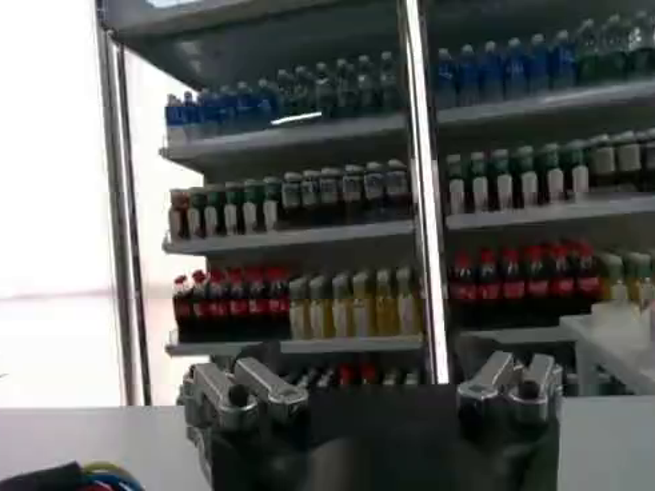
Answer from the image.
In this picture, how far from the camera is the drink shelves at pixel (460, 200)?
About 1.346 metres.

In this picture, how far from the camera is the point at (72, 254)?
About 2.471 metres.

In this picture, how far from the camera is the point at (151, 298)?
About 2.312 metres.

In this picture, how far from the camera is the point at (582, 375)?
About 1.067 metres.

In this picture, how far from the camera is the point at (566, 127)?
About 1.436 metres.

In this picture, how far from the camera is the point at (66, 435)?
About 0.646 metres.

